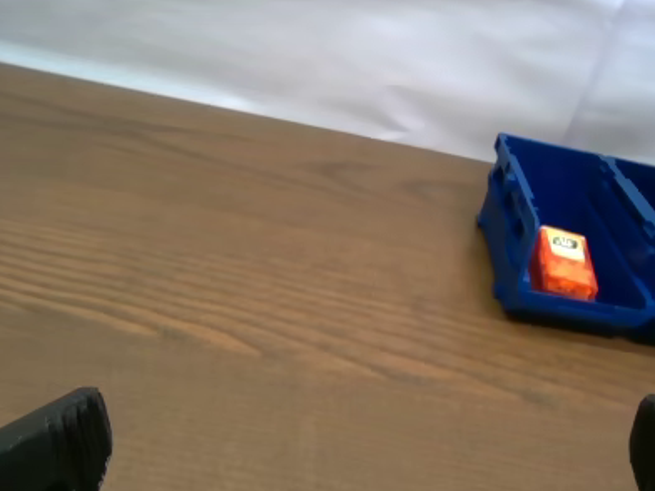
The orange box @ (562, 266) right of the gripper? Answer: Yes
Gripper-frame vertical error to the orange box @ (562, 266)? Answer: Move 12.0cm down.
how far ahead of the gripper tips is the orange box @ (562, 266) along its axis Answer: I'd say 26.5cm.
